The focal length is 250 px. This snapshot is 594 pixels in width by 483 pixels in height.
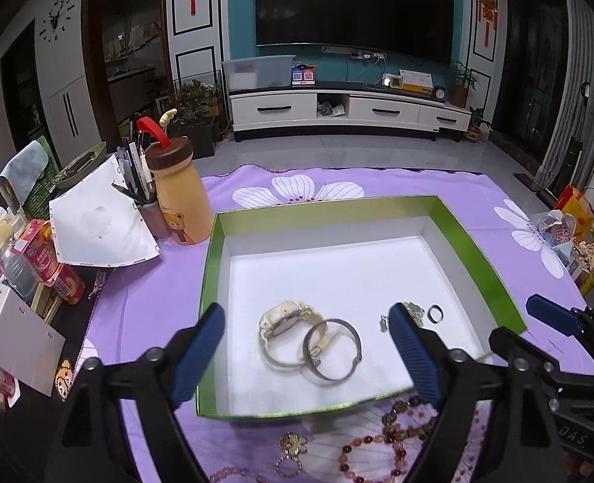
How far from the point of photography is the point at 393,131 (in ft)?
5.671

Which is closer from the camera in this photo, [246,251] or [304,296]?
[304,296]

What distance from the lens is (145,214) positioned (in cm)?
29.7

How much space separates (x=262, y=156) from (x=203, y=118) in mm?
565

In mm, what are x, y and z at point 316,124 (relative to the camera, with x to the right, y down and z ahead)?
(140, -850, 1642)

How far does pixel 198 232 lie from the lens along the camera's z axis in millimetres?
320

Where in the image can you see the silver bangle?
[332, 356]

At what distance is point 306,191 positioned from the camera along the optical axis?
411 millimetres

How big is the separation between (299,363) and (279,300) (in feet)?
0.262

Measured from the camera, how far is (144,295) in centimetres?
26.2

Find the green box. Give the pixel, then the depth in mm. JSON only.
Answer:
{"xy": [477, 258], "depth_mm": 211}

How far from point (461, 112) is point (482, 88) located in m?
0.630

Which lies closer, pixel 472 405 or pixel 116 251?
pixel 472 405

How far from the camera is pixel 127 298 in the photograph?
25.7cm

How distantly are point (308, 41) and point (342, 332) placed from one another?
1947 millimetres

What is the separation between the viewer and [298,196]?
0.403m

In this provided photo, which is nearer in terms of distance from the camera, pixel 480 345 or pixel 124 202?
pixel 480 345

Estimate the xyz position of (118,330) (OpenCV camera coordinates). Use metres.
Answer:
(-0.216, 0.108, 0.224)

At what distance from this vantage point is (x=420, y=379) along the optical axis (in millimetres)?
68
